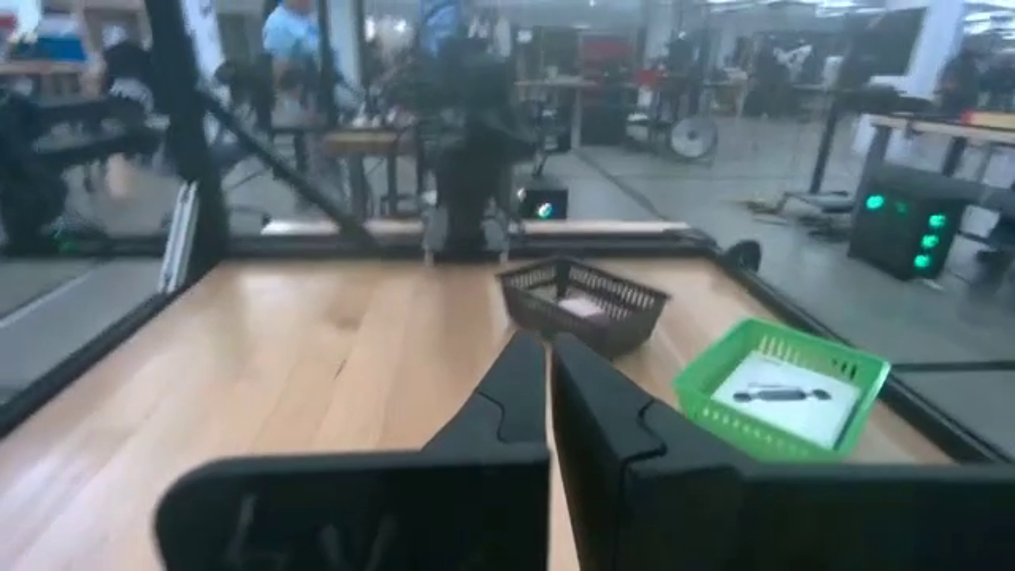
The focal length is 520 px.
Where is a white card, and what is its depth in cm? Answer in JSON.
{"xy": [798, 398], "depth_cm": 39.6}
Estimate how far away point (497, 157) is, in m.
0.55
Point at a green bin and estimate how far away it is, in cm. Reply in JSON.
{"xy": [787, 346], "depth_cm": 45.2}
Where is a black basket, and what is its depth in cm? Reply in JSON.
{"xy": [559, 278], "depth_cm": 61.3}
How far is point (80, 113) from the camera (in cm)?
74.8
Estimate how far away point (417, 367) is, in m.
0.49
